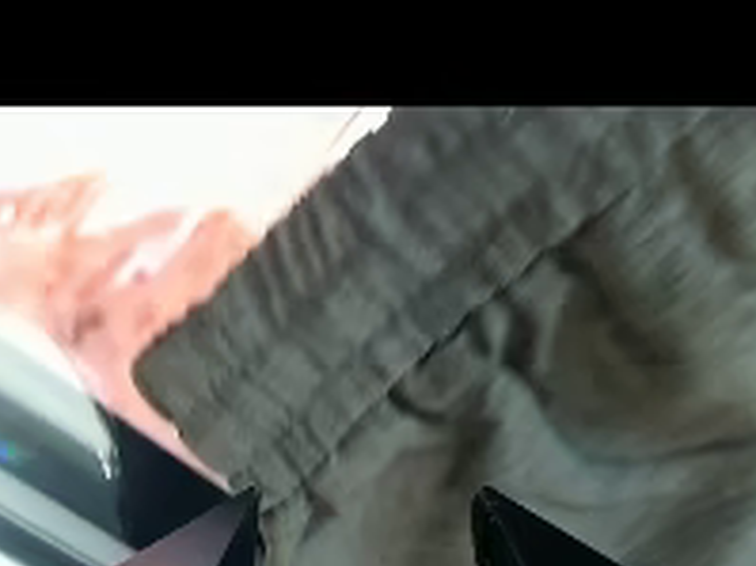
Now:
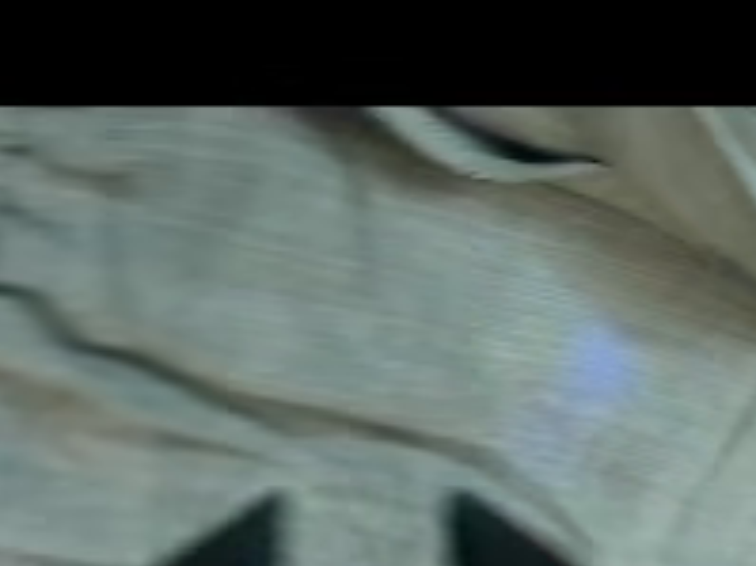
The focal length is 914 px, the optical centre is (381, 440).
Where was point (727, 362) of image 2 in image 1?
out of view
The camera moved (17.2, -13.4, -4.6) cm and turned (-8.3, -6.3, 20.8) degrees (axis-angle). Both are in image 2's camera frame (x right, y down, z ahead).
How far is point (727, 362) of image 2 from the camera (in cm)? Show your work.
In image 1: out of view, so can't triangulate
Estimated depth ≈ 33.6 cm
